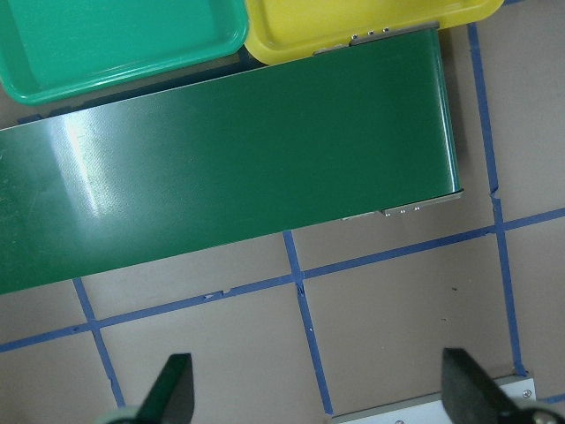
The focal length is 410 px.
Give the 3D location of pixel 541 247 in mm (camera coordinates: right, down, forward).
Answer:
(298, 41, 475)

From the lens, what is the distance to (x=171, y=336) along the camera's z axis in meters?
0.486

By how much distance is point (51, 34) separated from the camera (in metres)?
0.414

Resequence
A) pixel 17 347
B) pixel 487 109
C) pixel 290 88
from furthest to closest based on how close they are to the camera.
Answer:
pixel 17 347 → pixel 487 109 → pixel 290 88

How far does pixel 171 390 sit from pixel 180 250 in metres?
0.277

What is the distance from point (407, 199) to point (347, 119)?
0.305 feet

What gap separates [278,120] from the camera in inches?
14.59

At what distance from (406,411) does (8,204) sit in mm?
492

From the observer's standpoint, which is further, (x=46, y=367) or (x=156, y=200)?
(x=46, y=367)

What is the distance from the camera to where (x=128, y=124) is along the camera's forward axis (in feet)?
1.210

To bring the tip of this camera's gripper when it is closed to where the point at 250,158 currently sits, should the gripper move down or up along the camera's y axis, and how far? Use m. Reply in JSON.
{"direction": "up", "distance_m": 0.107}

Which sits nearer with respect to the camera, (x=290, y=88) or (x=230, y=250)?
(x=290, y=88)

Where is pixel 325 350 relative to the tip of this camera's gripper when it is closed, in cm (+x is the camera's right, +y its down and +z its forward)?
(3.8, 10.9, 33.4)

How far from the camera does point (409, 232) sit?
46.7cm

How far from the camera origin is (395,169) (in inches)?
14.92

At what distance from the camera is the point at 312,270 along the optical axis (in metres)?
0.473

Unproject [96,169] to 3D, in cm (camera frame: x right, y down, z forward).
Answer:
(-17.1, -3.9, 37.5)

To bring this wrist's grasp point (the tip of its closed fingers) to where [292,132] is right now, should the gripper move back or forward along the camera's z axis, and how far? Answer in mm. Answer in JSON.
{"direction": "forward", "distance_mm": 213}

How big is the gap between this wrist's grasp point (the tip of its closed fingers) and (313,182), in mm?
236

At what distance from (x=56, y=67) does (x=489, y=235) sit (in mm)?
503

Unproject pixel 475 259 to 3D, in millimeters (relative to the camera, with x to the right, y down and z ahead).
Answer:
(221, 55, 475)

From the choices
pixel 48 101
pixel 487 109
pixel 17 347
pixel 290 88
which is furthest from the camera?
pixel 17 347

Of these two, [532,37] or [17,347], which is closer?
[532,37]

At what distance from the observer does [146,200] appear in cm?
38.1

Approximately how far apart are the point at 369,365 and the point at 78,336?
34.9cm

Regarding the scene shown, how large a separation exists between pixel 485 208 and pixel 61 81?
18.81 inches

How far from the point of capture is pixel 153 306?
1.568 feet
